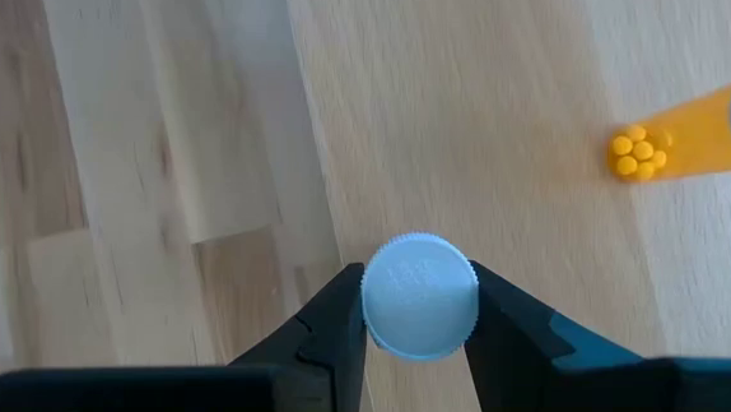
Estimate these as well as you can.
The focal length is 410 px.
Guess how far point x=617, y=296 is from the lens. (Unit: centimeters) 15.1 centimeters
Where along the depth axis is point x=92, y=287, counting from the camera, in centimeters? 19.3 centimeters
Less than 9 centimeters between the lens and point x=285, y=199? No
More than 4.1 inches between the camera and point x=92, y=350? Yes
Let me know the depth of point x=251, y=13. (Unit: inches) 7.9 inches
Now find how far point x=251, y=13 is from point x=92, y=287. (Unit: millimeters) 149 millimeters
